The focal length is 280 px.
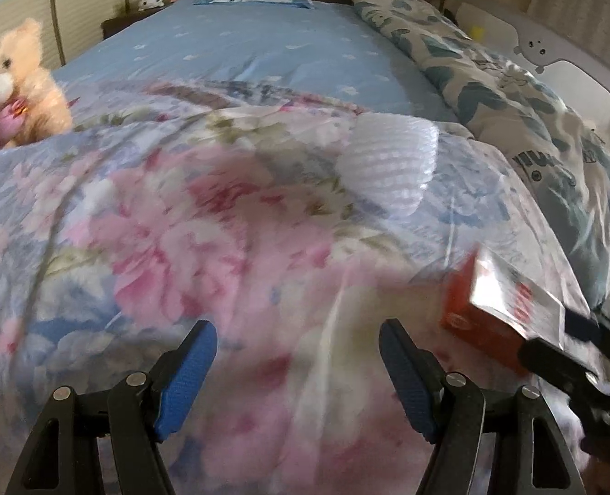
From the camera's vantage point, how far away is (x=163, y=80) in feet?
1.269

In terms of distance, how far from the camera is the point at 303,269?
15.4 cm

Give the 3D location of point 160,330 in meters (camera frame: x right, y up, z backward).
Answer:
(-0.071, -0.041, -0.122)

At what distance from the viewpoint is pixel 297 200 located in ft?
0.597

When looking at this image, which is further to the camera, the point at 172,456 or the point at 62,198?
the point at 62,198

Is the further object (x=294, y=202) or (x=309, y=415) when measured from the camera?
(x=294, y=202)

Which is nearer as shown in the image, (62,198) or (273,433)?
(273,433)

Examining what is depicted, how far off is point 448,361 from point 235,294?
0.122 metres

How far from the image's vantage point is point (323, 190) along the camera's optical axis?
0.191 m

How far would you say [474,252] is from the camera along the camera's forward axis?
0.139m

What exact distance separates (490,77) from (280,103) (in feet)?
2.234

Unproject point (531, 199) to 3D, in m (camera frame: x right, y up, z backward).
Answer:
(0.259, 0.055, -0.241)

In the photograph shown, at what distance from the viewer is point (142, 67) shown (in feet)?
1.546

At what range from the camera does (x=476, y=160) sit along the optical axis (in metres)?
0.254

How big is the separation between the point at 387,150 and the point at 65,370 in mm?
217

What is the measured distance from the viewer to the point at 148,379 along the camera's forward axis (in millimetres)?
71

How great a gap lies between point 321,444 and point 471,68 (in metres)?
0.836
